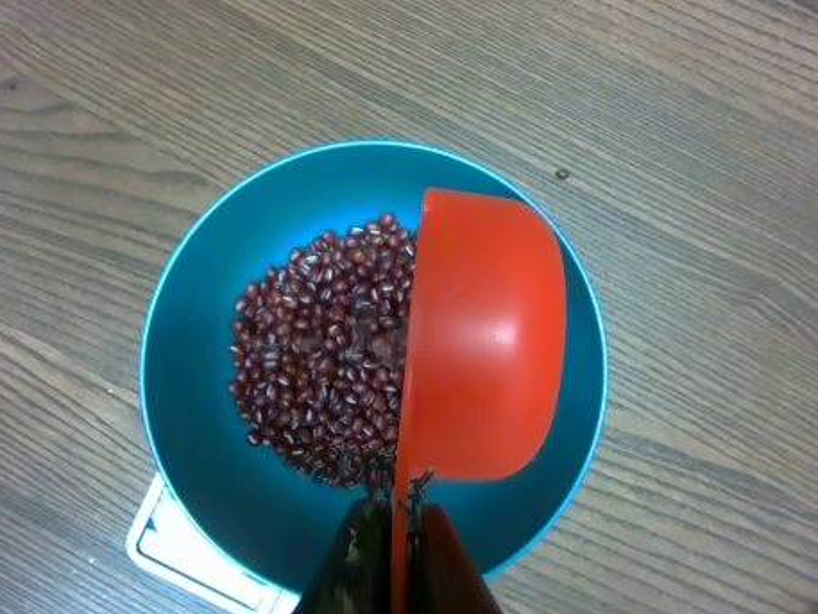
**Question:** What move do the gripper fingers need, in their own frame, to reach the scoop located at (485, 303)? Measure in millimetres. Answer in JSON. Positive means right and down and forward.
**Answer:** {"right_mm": 13, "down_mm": -31, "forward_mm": 22}

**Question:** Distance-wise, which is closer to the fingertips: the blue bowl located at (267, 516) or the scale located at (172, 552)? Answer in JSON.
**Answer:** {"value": "blue bowl"}

